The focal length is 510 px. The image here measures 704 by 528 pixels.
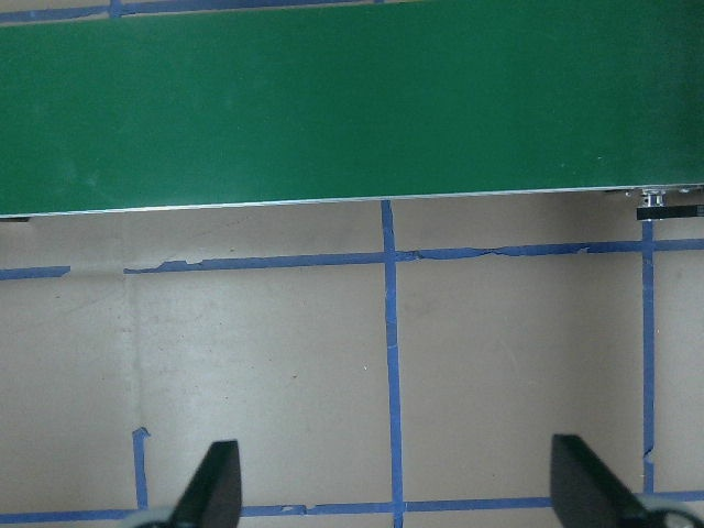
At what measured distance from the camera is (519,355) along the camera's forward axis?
0.481m

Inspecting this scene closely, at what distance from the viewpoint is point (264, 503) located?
0.495 meters

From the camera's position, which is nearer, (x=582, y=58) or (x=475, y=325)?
(x=582, y=58)

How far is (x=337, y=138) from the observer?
39.9cm

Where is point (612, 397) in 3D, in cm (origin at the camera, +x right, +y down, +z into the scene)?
(24.2, 12.7, 48.1)

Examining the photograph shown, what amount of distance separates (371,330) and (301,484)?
165 millimetres

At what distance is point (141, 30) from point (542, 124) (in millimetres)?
324

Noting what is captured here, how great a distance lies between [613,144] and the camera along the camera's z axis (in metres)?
0.396

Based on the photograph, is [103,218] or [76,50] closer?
[76,50]

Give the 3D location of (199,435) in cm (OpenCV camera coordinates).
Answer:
(-15.2, 16.6, 49.2)

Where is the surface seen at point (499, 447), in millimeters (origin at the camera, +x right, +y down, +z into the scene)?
(137, 176, 487)

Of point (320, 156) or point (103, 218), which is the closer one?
point (320, 156)

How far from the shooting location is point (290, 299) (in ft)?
1.581

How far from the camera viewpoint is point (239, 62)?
0.400 metres

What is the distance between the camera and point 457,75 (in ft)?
1.300

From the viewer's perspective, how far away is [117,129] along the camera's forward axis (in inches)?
15.91

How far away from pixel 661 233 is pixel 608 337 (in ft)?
0.352

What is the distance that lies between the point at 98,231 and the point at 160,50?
184 mm

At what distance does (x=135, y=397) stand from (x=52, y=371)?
8.5 cm

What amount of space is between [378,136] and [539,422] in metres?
0.308

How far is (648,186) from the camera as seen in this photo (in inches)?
15.61
